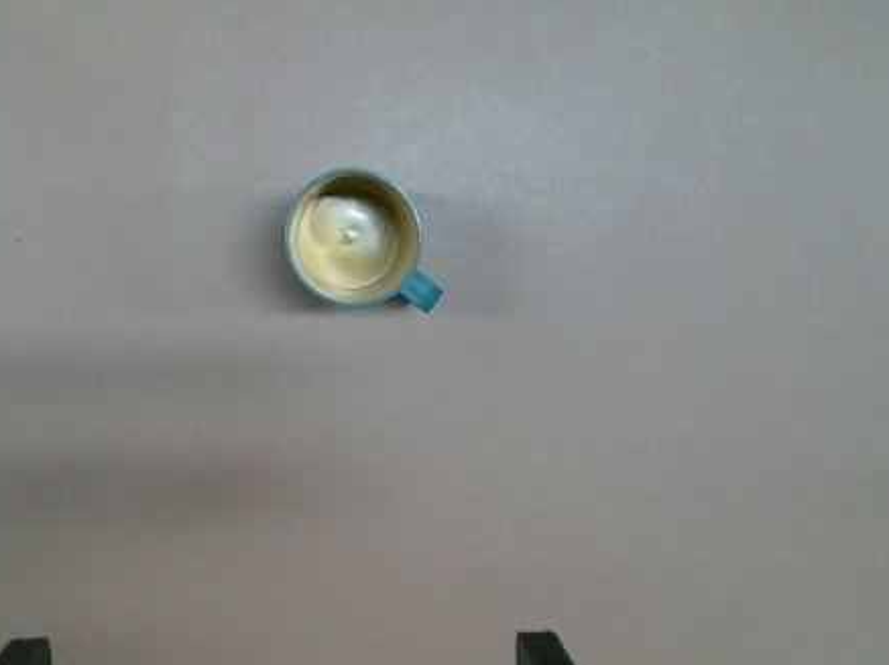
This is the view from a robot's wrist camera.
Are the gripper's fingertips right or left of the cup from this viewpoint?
Left.
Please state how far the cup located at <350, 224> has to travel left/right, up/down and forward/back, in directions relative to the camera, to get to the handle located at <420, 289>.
5 cm to the right, then 5 cm down, then 2 cm back.
